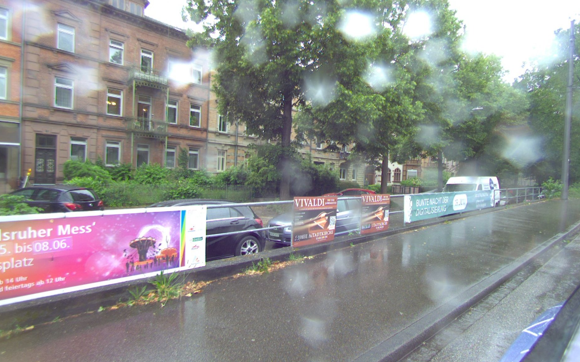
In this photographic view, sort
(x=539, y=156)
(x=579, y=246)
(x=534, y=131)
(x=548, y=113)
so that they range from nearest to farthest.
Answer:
(x=579, y=246), (x=548, y=113), (x=534, y=131), (x=539, y=156)

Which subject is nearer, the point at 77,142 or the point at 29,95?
the point at 29,95

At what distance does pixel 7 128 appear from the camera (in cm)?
1762

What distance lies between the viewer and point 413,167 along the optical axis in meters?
52.9

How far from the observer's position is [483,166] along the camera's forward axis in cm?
3793

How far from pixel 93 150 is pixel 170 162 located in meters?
5.90

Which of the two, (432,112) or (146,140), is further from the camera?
(146,140)

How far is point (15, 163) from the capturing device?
18.7m

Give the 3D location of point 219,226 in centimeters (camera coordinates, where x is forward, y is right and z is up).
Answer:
(637, -146, -90)

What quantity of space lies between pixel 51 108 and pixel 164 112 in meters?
7.38

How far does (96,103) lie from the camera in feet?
70.2

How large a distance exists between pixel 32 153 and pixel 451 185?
87.6ft

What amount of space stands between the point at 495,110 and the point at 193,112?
89.5 feet

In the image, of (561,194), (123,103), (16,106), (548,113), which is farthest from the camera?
(548,113)

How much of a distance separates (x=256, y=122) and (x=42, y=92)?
14355 millimetres

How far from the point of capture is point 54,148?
2002 cm

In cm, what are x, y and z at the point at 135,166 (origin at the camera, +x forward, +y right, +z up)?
(2200, -1109, 99)

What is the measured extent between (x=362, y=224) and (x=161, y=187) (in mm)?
14521

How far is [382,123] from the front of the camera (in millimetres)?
14675

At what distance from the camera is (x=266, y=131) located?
639 inches

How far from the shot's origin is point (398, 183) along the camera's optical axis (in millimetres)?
51614

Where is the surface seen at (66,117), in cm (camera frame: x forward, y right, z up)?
(2024, -1486, 405)

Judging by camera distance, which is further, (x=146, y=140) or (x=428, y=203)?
(x=146, y=140)
